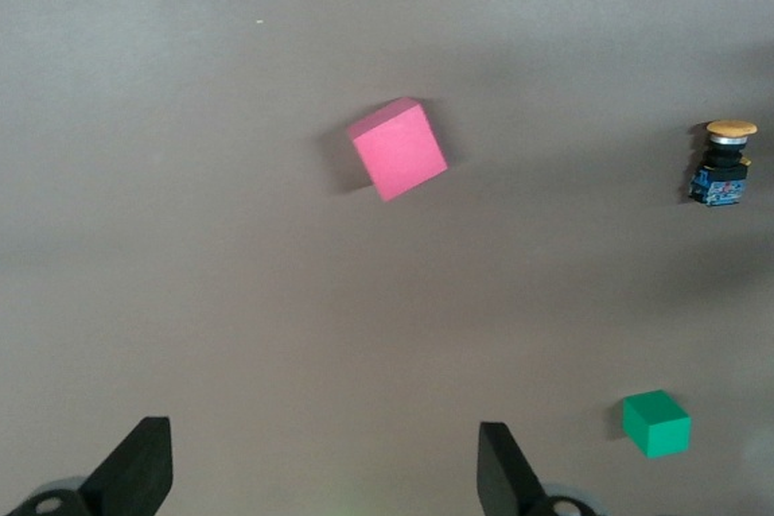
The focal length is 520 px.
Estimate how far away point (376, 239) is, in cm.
51.2
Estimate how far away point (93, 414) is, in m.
0.554
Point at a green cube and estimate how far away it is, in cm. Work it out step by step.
Pixel: (657, 423)
Endpoints: (625, 430), (690, 417)
Apparent span = sqrt((690 - 625)^2 + (430 - 417)^2) = 66 px
Real span ≈ 7.1 cm
Distance = focal length * real span / apparent span = 520 * 7.1 / 66 = 55.9 cm
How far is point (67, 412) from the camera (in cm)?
55.0
